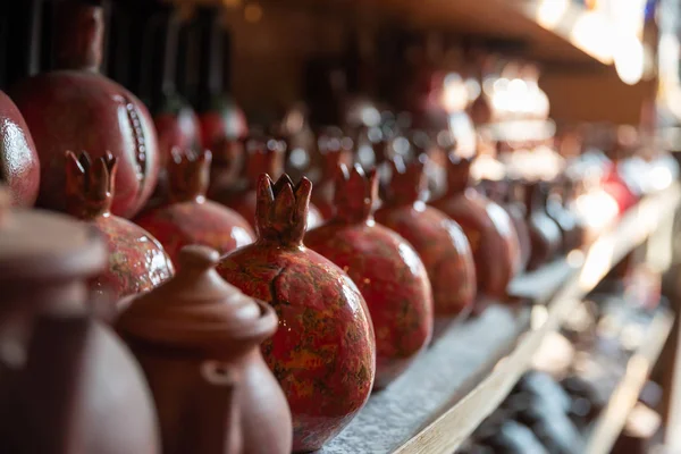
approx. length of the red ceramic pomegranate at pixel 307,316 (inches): 5.1
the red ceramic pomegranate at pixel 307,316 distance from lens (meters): 0.615
